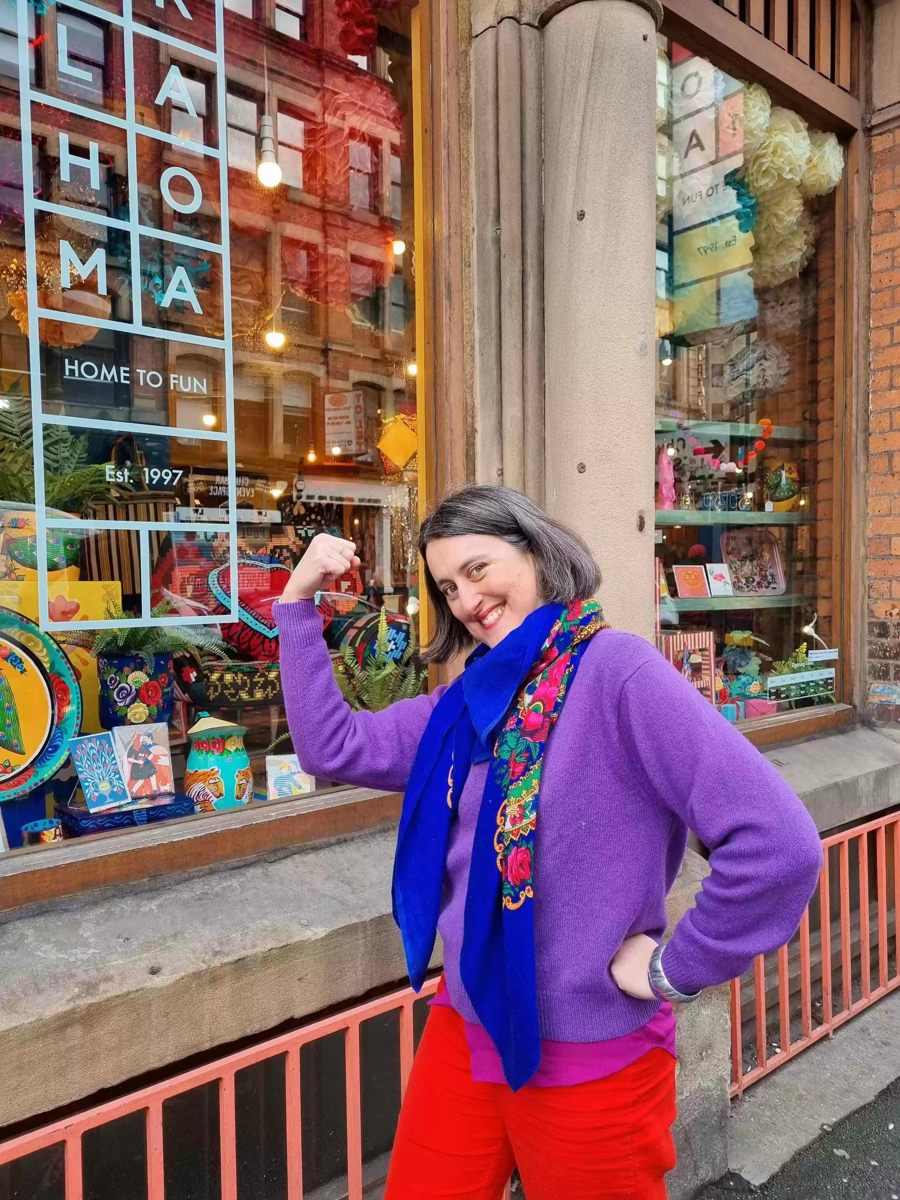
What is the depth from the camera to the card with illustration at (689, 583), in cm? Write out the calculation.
Edge pixels: (674, 582), (708, 582)
Real span parallel to the image plane ≈ 15.9 cm
Span in pixels = 708 - 674 = 34 px
Focal length ≈ 810 px
Depth = focal length × real span / span in pixels = 810 × 15.9 / 34 = 378.8 cm
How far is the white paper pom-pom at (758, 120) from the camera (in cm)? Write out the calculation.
Edge pixels: (749, 83), (749, 157)
Real span parallel to the image plane ≈ 33.9 cm
Span in pixels = 157 - 83 = 74 px
Depth = focal length × real span / span in pixels = 810 × 33.9 / 74 = 371.1 cm
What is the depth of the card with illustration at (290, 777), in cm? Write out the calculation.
Edge pixels: (266, 776), (314, 777)
Real span parallel to the image plane ≈ 15.5 cm
Span in pixels = √((314 - 266)² + (777 - 776)²) = 48 px
Depth = focal length × real span / span in pixels = 810 × 15.5 / 48 = 261.6 cm
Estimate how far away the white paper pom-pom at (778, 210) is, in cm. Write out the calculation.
Edge pixels: (778, 187), (778, 237)
Real span parallel to the image plane ≈ 25.1 cm
Span in pixels = 237 - 187 = 50 px
Depth = focal length × real span / span in pixels = 810 × 25.1 / 50 = 406.6 cm
